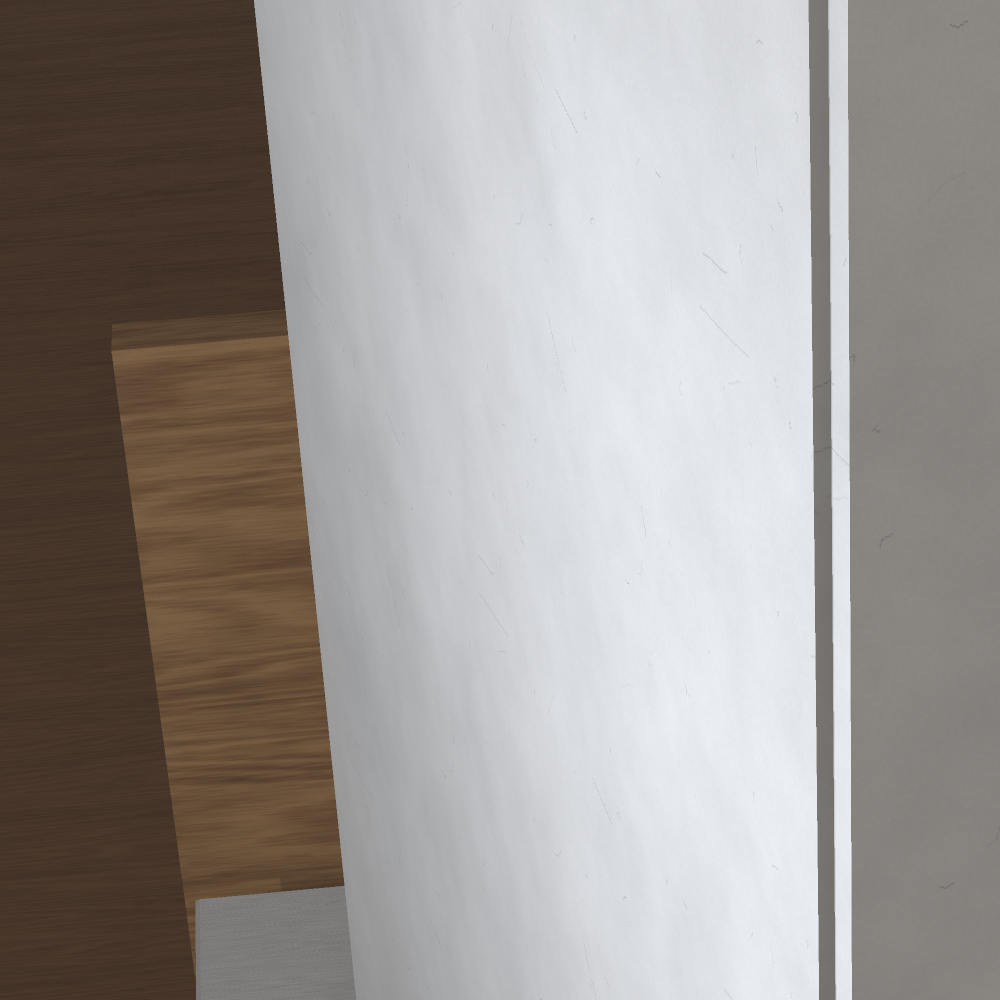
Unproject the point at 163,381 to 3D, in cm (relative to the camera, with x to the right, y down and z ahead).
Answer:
(-12.6, -4.5, 134.4)

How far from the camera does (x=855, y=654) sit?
66.4 centimetres

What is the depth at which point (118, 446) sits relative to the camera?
10.670 feet

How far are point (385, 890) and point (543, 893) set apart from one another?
0.800ft

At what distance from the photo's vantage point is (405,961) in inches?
46.41

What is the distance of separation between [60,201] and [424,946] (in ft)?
8.521

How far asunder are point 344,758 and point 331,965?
0.160m

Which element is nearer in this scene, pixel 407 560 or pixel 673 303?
pixel 673 303

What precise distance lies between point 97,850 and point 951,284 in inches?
85.96

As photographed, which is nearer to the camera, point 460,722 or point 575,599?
point 575,599

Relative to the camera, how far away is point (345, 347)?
1.057 meters

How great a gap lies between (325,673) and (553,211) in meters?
0.444

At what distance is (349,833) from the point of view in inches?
48.57

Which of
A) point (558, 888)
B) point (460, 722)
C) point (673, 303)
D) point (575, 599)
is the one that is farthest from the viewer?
point (460, 722)

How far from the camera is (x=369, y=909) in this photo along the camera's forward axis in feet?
4.024

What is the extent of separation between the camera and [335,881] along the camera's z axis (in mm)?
1479

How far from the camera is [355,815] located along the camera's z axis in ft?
3.982

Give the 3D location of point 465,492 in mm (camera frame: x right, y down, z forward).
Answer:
(-9, -2, 939)

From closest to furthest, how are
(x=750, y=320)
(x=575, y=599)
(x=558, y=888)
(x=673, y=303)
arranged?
(x=750, y=320) → (x=673, y=303) → (x=575, y=599) → (x=558, y=888)

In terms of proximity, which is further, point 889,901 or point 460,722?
point 460,722

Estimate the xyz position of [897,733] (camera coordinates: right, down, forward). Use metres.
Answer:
(0.075, 0.044, 0.677)

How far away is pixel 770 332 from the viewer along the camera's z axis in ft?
2.161

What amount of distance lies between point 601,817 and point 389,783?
0.909ft
